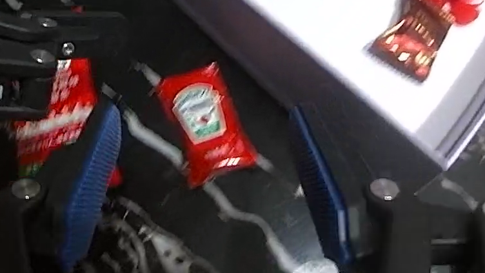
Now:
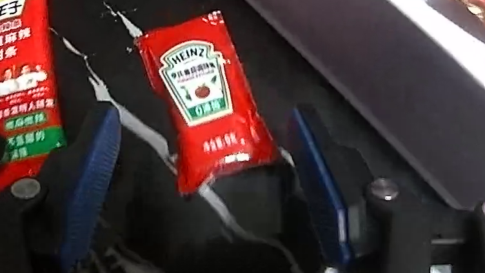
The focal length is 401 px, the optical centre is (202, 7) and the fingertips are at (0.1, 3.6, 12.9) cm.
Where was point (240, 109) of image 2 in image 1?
[231, 130]
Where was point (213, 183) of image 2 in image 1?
[214, 180]
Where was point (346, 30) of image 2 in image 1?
[296, 78]
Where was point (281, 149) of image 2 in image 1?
[259, 157]
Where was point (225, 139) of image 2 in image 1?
[220, 150]
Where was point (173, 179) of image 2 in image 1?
[185, 178]
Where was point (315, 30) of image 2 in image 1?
[280, 78]
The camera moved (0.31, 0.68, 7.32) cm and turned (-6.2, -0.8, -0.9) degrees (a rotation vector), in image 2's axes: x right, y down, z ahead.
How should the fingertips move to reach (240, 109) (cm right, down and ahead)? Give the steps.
Match in image 1: (231, 130)
Lens distortion: too large to triangulate
Depth by eye ≈ 14.4 cm
Right of the camera = (x - centre x) * depth / focal length = (240 - 202) * 14.4 / 401 = 1.4 cm
Down from the camera = (y - centre y) * depth / focal length = (109 - 7) * 14.4 / 401 = 3.7 cm
From the fingertips = (right, down, depth) - fingertips = (1.4, 3.7, 14.4) - (0.1, 3.6, 12.9) = (1.3, 0.1, 1.5) cm
Between the fingers? maybe
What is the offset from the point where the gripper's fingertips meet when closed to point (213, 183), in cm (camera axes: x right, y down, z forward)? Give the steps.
Match in image 1: (214, 180)
Lens distortion: too large to triangulate
Depth by eye ≈ 13.3 cm
Right of the camera ≈ 0.4 cm
Down from the camera ≈ 6.3 cm
From the fingertips = (right, down, depth) - fingertips = (0.4, 6.3, 13.3) - (0.1, 3.6, 12.9) = (0.3, 2.7, 0.4) cm
Between the fingers? no
